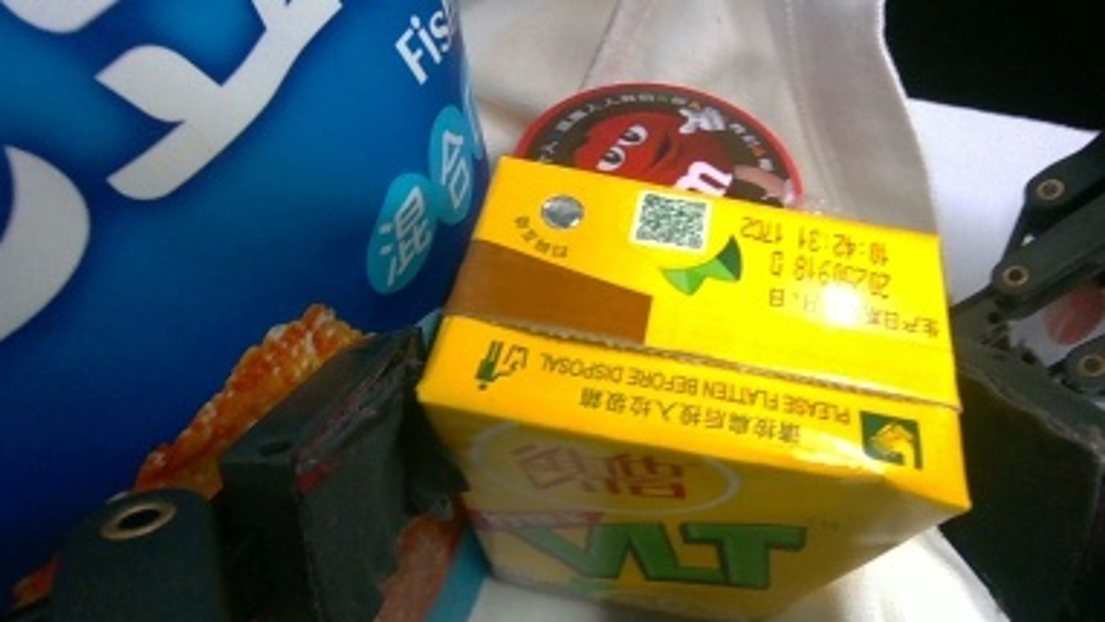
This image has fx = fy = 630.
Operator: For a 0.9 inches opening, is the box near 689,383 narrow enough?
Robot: Nope
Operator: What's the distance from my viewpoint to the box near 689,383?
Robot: 2.9 inches
